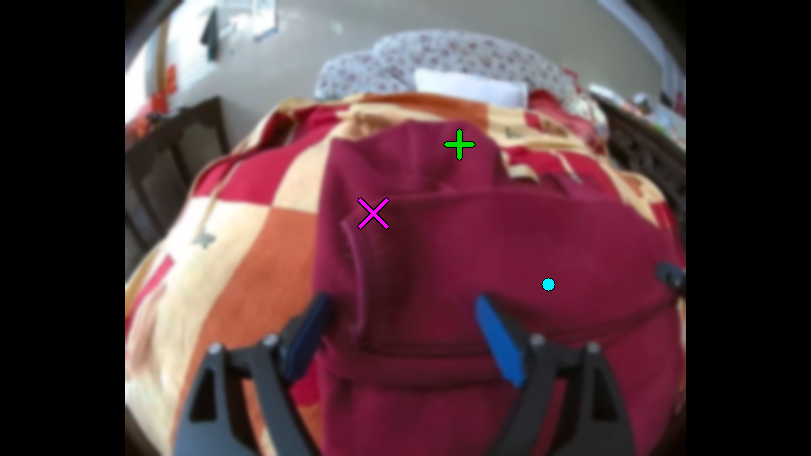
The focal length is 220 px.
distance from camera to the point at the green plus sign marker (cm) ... 16.6
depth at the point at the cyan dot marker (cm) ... 10.8
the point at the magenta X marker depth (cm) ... 11.2
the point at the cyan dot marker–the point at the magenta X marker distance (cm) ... 11.2
